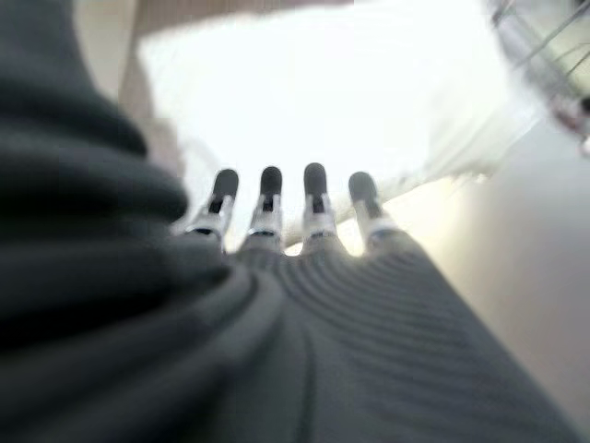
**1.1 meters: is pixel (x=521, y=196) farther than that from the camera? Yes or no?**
No.

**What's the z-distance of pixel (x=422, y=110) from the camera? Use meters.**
0.449 meters.

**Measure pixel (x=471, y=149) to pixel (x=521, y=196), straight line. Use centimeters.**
28.5 centimeters.

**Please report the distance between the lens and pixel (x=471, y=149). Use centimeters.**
52.2 centimeters.

